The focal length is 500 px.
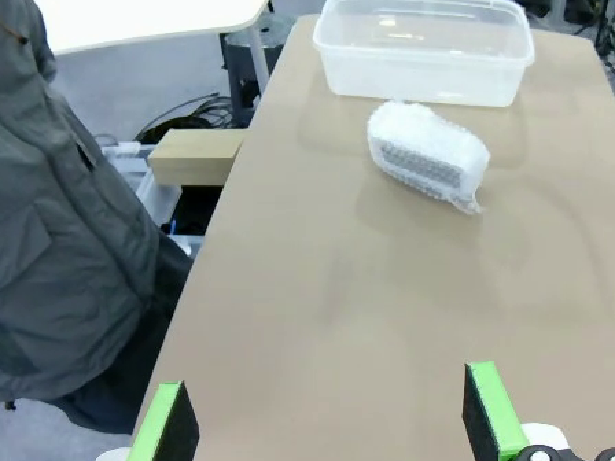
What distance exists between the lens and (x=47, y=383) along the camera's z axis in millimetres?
581

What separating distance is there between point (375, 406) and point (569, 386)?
0.204 meters

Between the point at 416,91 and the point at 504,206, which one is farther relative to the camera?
the point at 416,91

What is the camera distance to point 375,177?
2.155 feet

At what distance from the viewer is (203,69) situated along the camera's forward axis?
2.575m

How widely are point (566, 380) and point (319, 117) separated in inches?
19.91

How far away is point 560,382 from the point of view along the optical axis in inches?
17.86

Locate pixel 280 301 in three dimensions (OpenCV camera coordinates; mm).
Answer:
(-30, 79, 555)

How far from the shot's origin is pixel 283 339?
52.5cm

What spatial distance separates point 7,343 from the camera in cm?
52.4

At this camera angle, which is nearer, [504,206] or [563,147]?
[504,206]

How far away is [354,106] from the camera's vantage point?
756mm

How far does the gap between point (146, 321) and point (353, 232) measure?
0.338 meters

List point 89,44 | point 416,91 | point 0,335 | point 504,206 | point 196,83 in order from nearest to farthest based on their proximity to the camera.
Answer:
point 0,335, point 504,206, point 416,91, point 89,44, point 196,83

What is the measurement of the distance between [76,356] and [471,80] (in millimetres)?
664

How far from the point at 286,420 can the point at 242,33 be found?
160.4cm

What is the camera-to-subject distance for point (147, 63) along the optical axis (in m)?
2.712

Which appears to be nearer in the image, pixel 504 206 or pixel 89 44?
pixel 504 206

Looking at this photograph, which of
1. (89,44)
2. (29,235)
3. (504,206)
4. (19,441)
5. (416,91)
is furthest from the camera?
(19,441)

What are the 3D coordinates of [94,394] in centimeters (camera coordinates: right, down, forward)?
(-31.6, 23.9, 66.3)

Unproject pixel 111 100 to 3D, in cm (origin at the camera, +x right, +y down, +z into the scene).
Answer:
(-106.4, -70.8, 251.7)

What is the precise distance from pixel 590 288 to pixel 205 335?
0.447 meters

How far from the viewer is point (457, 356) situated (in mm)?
489
